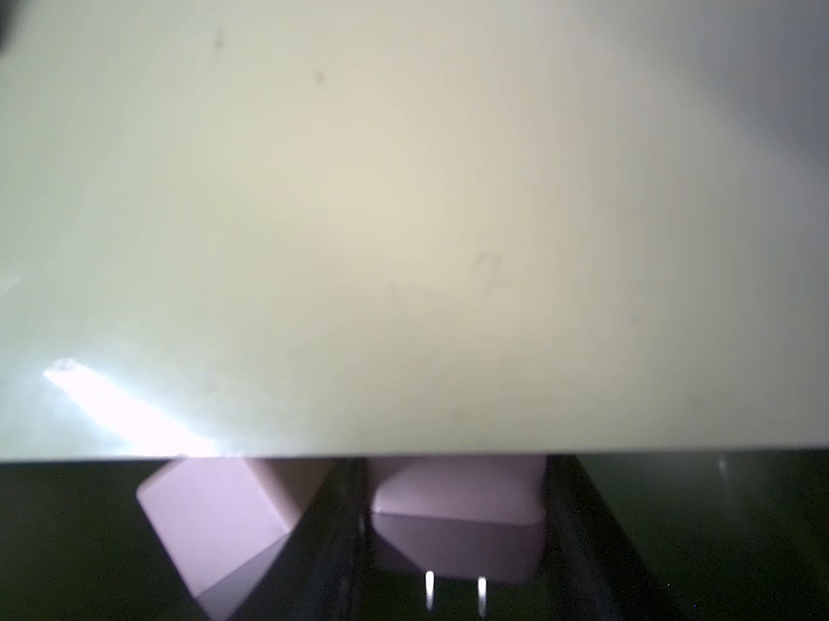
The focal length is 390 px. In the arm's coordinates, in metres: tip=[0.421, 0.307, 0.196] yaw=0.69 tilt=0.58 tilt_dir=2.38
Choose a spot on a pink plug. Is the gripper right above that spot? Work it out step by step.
Pink plug: at (456, 524)
Where the gripper would land: (458, 491)
Gap right in the image ≈ 0.000 m
Gap up in the image ≈ -0.003 m
Image right, in the arm's axes = (cos(yaw), sin(yaw)) = (cos(0.69), sin(0.69)) = (0.771, 0.637)
Image up, in the arm's axes = (-sin(yaw), cos(yaw)) = (-0.637, 0.771)
Move = gap right × image right + gap up × image up = 0.000 × (0.771, 0.637) + (-0.003) × (-0.637, 0.771) = (0.002, -0.002) m
Goal = tip + move = (0.421, 0.307) + (0.002, -0.002) = (0.423, 0.305) m
Length of the move = √(0.002² + (-0.002)²) = 0.003 m
Lined up (within 0.02 m)? 0.003 < 0.02, so yes
